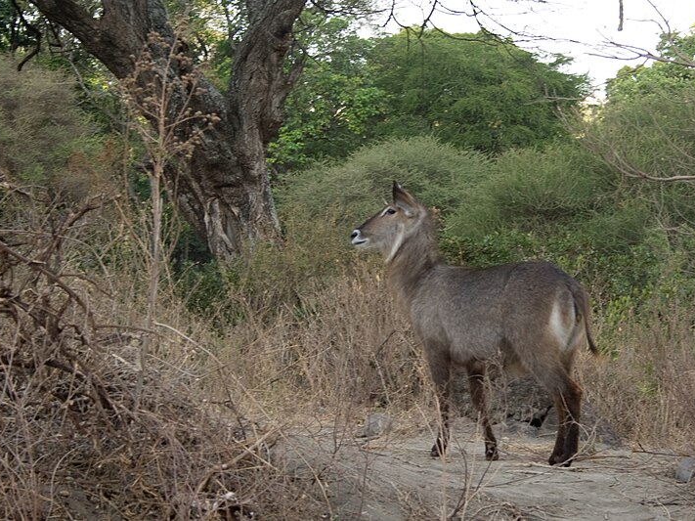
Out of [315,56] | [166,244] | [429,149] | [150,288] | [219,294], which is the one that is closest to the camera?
[150,288]

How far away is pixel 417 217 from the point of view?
849cm

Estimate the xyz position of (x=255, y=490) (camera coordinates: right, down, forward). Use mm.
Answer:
(-435, 1087, 5084)

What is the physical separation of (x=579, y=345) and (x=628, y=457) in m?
0.87

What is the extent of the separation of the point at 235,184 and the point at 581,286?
8207 mm

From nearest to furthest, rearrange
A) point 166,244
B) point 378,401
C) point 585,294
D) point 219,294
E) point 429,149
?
point 585,294, point 378,401, point 219,294, point 166,244, point 429,149

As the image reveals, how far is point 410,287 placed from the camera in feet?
26.6

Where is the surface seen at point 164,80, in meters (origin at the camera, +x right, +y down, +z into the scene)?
(-0.80, -0.79, 4.72)

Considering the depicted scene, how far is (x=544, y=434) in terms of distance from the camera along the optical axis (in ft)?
28.2

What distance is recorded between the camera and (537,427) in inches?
342

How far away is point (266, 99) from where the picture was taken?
1475 centimetres

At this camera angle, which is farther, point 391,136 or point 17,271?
point 391,136

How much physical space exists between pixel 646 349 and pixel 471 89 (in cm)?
2110

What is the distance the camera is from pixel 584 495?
6296 millimetres

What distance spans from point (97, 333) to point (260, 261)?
7.48 metres

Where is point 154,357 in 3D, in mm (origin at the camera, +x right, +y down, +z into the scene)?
(-954, 479, 5325)

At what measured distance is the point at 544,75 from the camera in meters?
27.9

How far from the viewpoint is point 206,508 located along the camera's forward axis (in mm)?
4785

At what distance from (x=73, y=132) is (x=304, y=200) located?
525 centimetres

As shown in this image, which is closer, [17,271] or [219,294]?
[17,271]

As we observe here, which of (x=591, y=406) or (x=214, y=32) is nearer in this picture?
(x=591, y=406)

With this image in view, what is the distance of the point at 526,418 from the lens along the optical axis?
8.79m

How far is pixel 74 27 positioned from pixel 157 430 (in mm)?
9645
